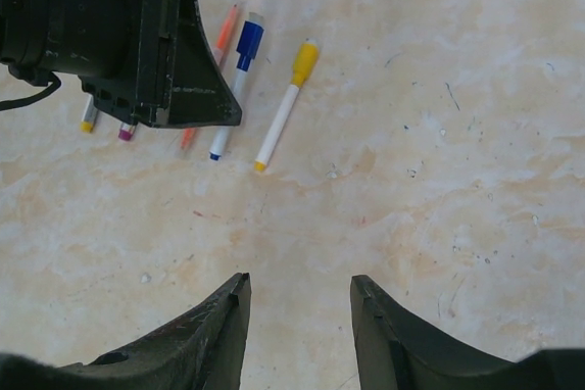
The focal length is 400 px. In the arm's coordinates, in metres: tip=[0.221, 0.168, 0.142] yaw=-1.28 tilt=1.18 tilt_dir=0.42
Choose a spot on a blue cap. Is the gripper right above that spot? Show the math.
Blue cap: at (253, 28)
Where the gripper would land: (360, 314)
Error right in the image ≈ -0.072 m
Error up in the image ≈ 0.222 m
Image right, in the arm's axes = (cos(yaw), sin(yaw)) = (cos(-1.28), sin(-1.28)) = (0.287, -0.958)
Image up, in the arm's axes = (-sin(yaw), cos(yaw)) = (0.958, 0.287)
Move = error right · image right + error up · image up = -0.072 · (0.287, -0.958) + 0.222 · (0.958, 0.287) = (0.192, 0.133) m
Target = tip + move = (0.221, 0.168) + (0.192, 0.133) = (0.413, 0.301) m
Length of the move = √(0.192² + 0.133²) = 0.234 m
Lined up (within 0.02 m)? 0.234 ≥ 0.02, so no
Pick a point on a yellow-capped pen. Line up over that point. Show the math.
Yellow-capped pen: at (307, 54)
Where the gripper would land: (360, 314)
Error right in the image ≈ -0.031 m
Error up in the image ≈ 0.198 m
Image right, in the arm's axes = (cos(yaw), sin(yaw)) = (cos(-1.28), sin(-1.28)) = (0.287, -0.958)
Image up, in the arm's axes = (-sin(yaw), cos(yaw)) = (0.958, 0.287)
Move = error right · image right + error up · image up = -0.031 · (0.287, -0.958) + 0.198 · (0.958, 0.287) = (0.181, 0.087) m
Target = tip + move = (0.221, 0.168) + (0.181, 0.087) = (0.402, 0.255) m
Length of the move = √(0.181² + 0.087²) = 0.201 m
Lined up already (within 0.02 m)? 0.201 ≥ 0.02, so no
